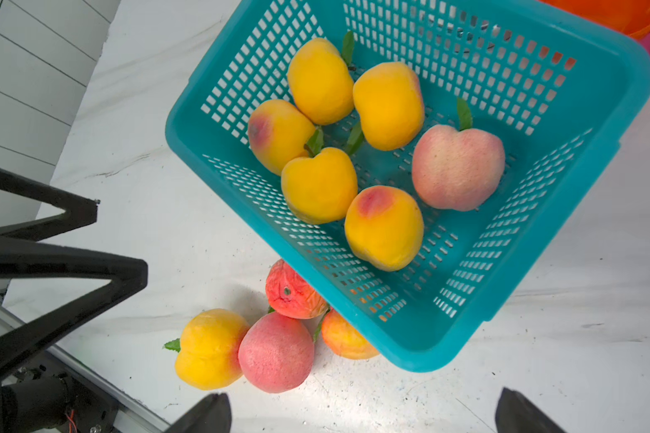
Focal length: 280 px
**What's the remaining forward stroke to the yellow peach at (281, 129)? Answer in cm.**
25.0

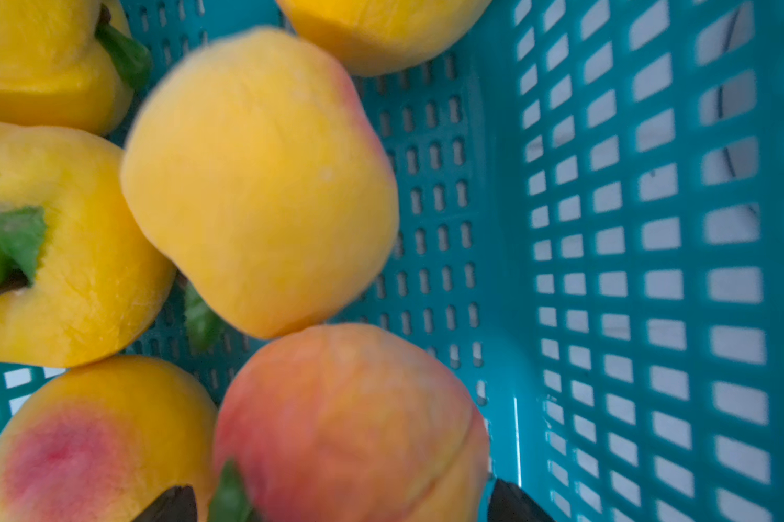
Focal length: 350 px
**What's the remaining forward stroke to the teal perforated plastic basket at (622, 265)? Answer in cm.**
2.8

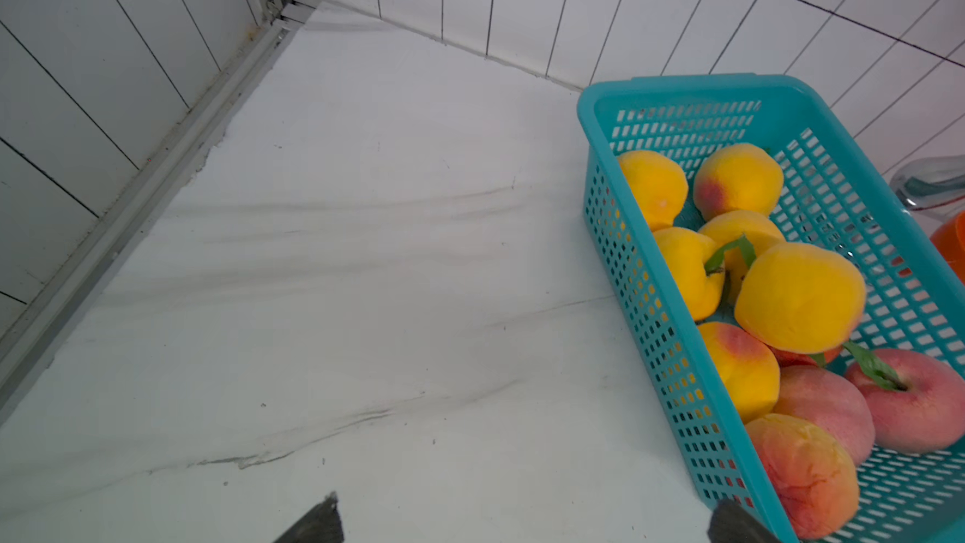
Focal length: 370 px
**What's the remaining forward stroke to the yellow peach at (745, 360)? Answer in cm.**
15.0

